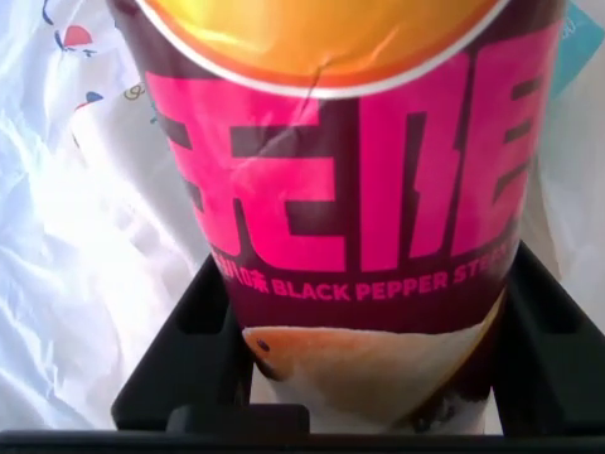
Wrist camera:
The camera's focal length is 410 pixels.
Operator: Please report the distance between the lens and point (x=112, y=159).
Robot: 0.141 m.
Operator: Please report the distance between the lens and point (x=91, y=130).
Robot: 0.143 m.
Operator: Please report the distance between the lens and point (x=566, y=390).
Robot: 0.065 m.
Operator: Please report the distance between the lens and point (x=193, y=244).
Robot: 0.135 m.
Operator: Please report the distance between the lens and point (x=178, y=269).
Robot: 0.139 m.
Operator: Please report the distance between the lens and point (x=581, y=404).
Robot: 0.063 m.
